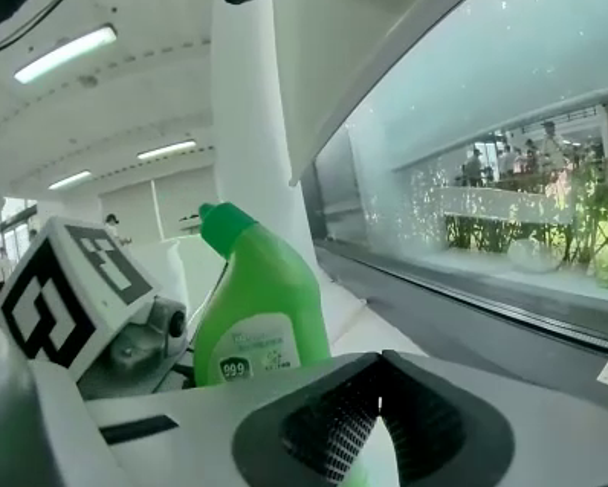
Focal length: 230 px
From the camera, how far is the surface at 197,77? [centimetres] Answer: Approximately 287.0 centimetres.
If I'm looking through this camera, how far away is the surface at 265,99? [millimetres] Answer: Around 632 millimetres.
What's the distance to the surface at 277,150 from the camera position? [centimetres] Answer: It's 65.8 centimetres away.
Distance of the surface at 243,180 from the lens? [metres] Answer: 0.664 metres, roughly.
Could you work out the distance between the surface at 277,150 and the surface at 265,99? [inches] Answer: Just about 6.2 inches.
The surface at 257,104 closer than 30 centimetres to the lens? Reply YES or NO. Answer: NO
